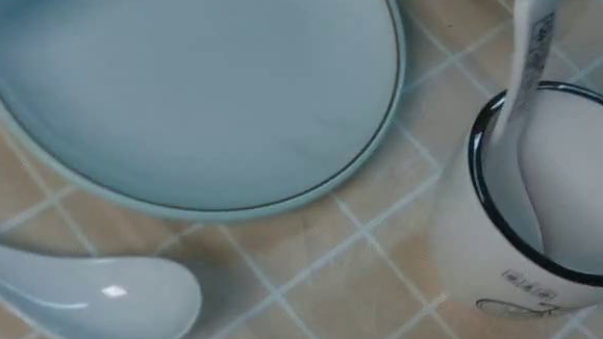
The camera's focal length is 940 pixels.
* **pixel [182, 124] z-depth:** 37 cm
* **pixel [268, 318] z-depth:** 35 cm
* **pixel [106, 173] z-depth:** 35 cm
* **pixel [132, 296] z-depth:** 33 cm
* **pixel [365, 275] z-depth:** 37 cm
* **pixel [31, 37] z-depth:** 37 cm
